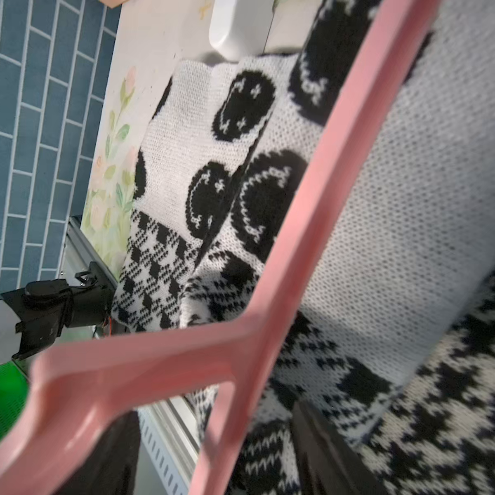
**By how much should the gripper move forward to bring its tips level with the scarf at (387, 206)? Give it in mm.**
Approximately 51 mm.

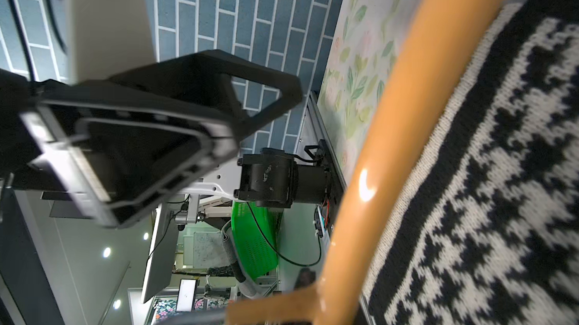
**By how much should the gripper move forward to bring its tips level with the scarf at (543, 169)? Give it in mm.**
Approximately 40 mm.

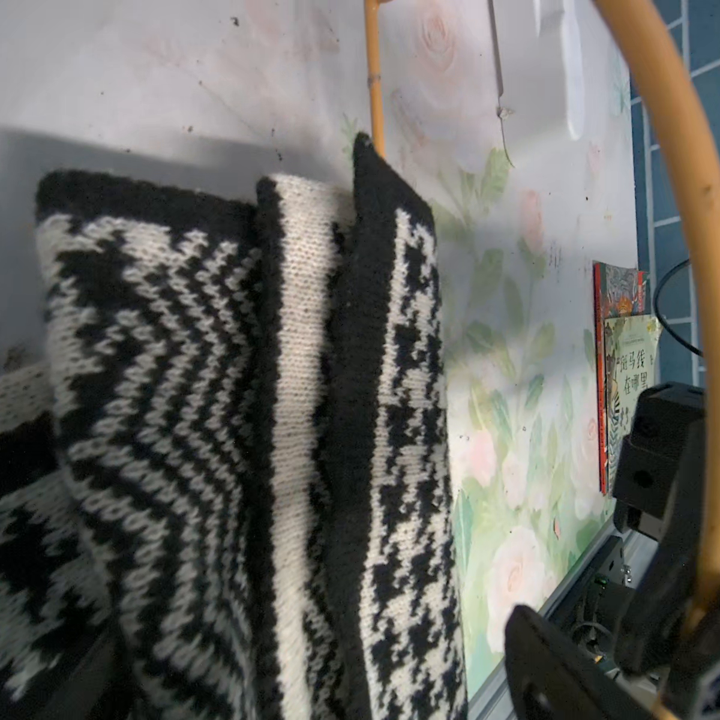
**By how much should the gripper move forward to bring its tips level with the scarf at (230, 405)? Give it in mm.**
Approximately 29 mm.

